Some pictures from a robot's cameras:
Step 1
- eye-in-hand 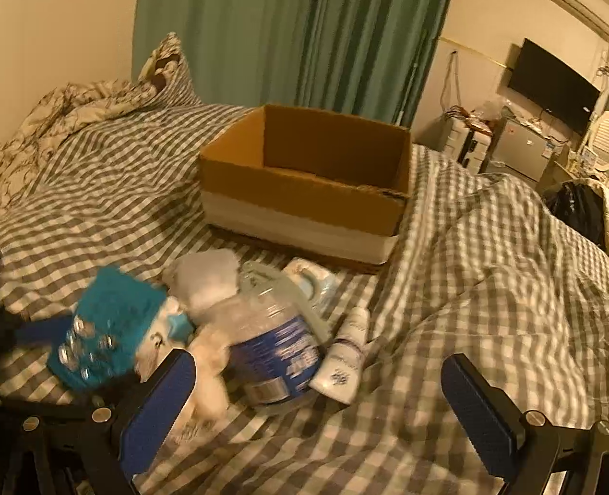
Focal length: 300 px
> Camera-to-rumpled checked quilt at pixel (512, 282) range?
0.248 metres.
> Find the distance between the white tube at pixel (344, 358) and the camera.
0.206 metres.
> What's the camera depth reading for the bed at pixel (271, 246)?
0.336 metres.
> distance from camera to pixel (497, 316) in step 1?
0.212 metres.
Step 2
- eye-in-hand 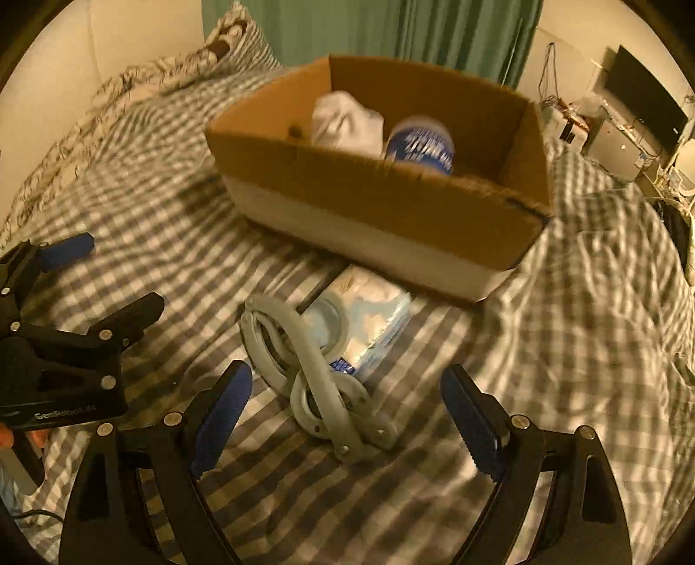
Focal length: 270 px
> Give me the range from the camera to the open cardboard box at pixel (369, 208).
0.141 metres.
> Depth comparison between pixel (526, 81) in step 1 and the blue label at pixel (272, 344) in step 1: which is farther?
Pixel (526, 81) in step 1.
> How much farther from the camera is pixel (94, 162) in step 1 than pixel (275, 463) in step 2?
0.247 metres.
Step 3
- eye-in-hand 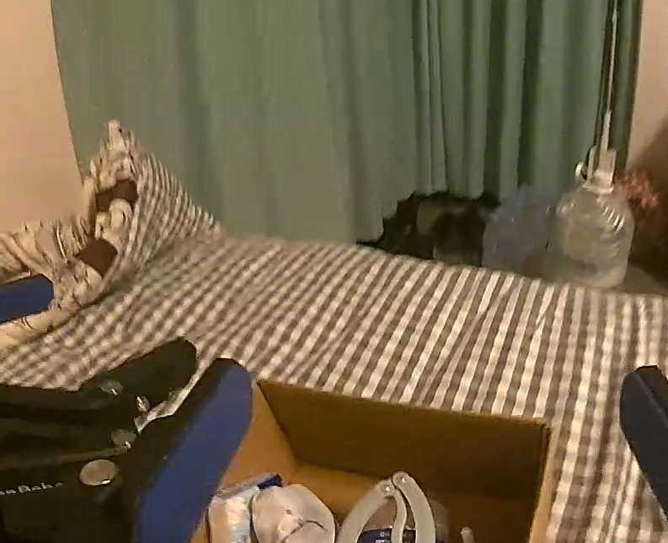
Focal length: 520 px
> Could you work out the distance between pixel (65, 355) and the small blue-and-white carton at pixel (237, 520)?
0.314 metres.
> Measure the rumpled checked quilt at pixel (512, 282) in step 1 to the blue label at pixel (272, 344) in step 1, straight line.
0.244 metres.
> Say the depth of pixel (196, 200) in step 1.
0.409 metres.
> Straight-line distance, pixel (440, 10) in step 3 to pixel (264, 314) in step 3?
1.848 metres.
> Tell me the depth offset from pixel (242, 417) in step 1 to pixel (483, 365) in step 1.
-0.037 metres.
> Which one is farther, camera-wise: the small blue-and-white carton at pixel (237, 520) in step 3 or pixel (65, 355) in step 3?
Pixel (65, 355) in step 3.
